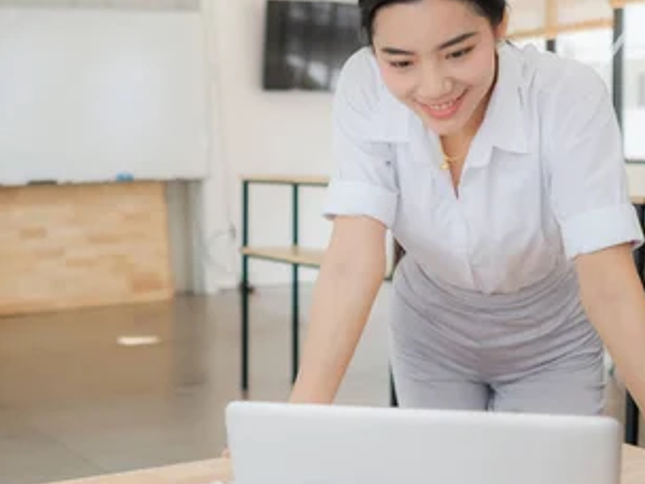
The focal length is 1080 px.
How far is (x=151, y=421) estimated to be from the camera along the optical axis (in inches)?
180

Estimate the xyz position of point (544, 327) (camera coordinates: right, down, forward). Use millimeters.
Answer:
(337, 131, 1700)

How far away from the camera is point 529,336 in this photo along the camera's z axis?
67.2 inches

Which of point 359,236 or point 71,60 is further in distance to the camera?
point 71,60

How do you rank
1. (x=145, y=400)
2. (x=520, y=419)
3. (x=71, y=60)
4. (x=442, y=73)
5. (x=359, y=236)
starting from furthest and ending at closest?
(x=71, y=60)
(x=145, y=400)
(x=359, y=236)
(x=442, y=73)
(x=520, y=419)

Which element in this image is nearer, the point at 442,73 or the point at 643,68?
the point at 442,73

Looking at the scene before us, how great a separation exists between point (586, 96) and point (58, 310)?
6.68 meters

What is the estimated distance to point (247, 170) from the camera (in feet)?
28.5

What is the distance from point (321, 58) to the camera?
8877mm

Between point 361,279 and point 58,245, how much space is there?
21.7 ft

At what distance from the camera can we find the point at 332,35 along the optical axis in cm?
890

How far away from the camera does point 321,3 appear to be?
880cm

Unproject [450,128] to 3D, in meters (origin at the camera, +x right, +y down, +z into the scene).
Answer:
(0.15, -0.14, 1.34)

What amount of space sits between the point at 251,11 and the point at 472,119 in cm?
739

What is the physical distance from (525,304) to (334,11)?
744cm

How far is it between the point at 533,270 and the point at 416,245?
176mm

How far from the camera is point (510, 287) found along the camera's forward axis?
1673mm

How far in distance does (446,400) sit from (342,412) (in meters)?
0.82

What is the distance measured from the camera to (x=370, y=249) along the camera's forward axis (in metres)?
1.49

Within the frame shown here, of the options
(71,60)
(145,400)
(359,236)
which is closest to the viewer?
(359,236)

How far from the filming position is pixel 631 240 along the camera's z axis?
1.40 m

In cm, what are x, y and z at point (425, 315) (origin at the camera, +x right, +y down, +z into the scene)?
(17, 12, 178)

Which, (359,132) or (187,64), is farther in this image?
(187,64)
